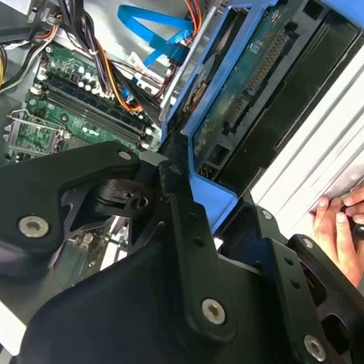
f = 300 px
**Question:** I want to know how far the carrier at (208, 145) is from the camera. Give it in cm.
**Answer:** 13.9

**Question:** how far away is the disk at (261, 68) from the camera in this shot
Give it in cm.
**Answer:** 12.0

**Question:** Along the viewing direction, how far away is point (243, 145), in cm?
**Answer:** 13.2

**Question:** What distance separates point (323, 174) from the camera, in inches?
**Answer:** 18.2

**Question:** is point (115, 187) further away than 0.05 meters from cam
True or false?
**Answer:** true

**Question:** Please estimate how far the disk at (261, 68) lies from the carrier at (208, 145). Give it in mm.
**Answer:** 40

